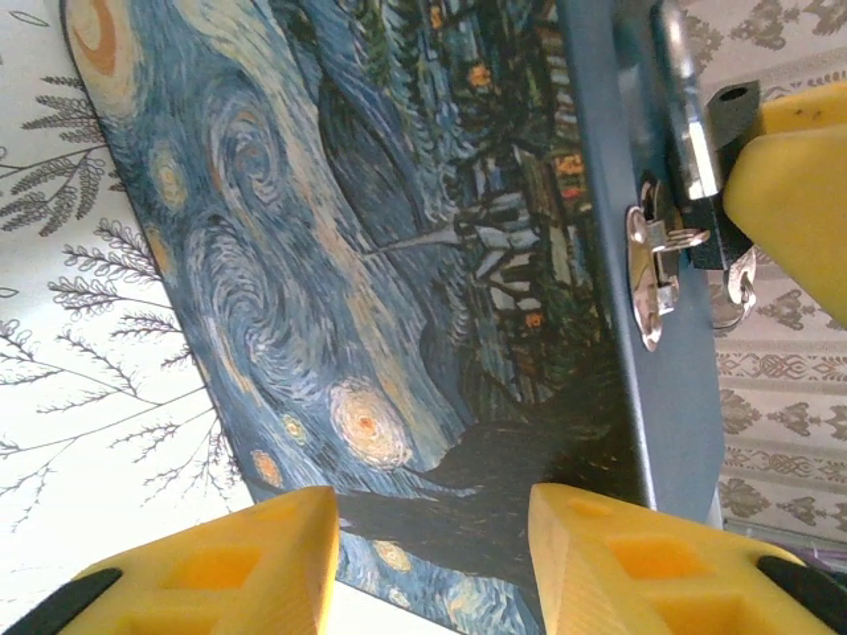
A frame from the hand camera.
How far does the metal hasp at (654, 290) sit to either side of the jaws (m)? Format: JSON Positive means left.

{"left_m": -0.035}

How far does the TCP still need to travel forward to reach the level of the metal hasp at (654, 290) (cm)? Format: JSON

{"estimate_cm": 0.7}

